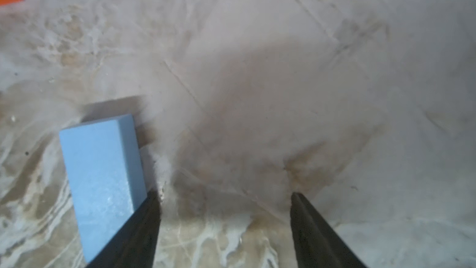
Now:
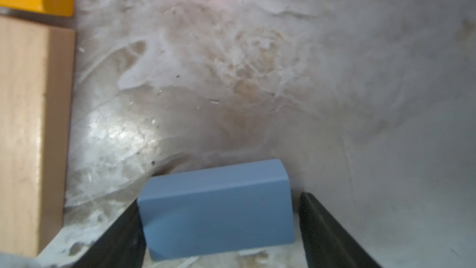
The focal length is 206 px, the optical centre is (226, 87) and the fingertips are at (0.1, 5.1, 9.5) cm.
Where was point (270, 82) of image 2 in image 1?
[85, 45]
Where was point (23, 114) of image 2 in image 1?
out of view
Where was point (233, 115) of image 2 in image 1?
[70, 83]
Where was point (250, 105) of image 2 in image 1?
[79, 69]
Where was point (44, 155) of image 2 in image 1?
out of view
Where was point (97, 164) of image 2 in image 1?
out of view
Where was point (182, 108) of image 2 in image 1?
[30, 97]
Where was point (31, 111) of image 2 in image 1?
out of view
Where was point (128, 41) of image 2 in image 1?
out of view
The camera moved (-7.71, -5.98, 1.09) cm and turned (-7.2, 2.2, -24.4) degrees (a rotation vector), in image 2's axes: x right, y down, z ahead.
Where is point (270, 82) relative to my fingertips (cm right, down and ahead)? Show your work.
In image 1: (85, 45)
Lens distortion: small
Without the rotation = (85, 45) rotated by (7.2, -2.2, 24.4) degrees = (104, -45)
Shift in x = 104 − 270 = -166 px
Pixels from centre = 104 − 226 = -122 px
Depth = (focal length × move right − pixels from centre × move ahead) ÷ shift = (206 × (-7.71) − (-122) × 1.09) ÷ (-166) = (-1588.26 − (-132.98)) ÷ (-166) = -1455.28 ÷ (-166) = 8.8 cm
Right of the camera = (x − centre x) × depth ÷ focal length = (270 − 226) × 8.8 ÷ 206 = 1.9 cm
Down from the camera = (y − centre y) × depth ÷ focal length = (82 − 87) × 8.8 ÷ 206 = -0.2 cm
Offset = (right, down, depth) − fingertips = (1.9, -0.2, 8.8) − (0.1, 5.1, 9.5) = (1.8, -5.3, -0.7) cm
Between the fingers? no
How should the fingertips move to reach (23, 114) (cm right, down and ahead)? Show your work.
In image 1: out of view, so can't triangulate
Depth by eye ≈ 7.6 cm
Right of the camera = (x − centre x) × depth ÷ focal length = (23 − 226) × 7.6 ÷ 206 = -7.5 cm
Down from the camera = (y − centre y) × depth ÷ focal length = (114 − 87) × 7.6 ÷ 206 = 1.0 cm
Offset = (right, down, depth) − fingertips = (-7.5, 1.0, 7.6) − (0.1, 5.1, 9.5) = (-7.6, -4.1, -1.9) cm
Between the fingers? no
